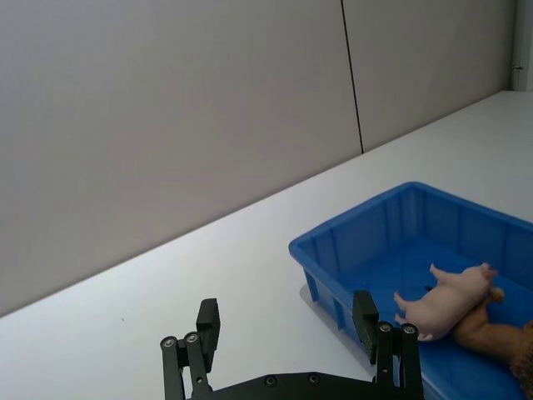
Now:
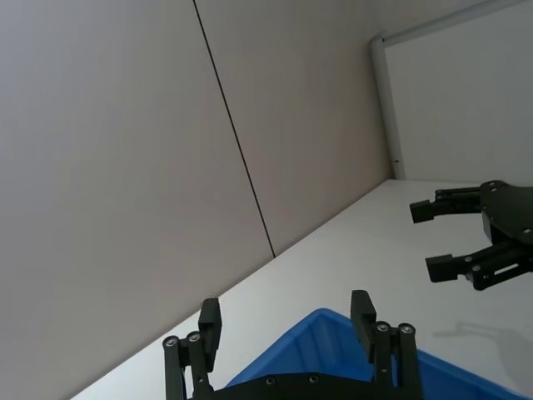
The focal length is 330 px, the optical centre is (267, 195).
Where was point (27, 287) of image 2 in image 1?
[154, 137]
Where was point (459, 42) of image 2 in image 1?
out of view
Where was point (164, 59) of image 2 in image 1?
out of view
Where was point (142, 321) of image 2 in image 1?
[239, 186]
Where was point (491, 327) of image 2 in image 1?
out of view
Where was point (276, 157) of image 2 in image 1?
[381, 47]
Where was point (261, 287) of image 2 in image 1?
[348, 175]
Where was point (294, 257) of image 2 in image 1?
[383, 154]
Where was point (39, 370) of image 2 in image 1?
[161, 206]
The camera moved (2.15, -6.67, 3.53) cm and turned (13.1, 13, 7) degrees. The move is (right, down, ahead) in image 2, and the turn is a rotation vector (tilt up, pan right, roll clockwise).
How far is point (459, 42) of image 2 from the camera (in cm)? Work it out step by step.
Same point in image 1: out of view, so can't triangulate
Depth ≈ 61.8 cm
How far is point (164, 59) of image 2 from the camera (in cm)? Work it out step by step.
Same point in image 1: out of view, so can't triangulate
Depth ≈ 49.3 cm
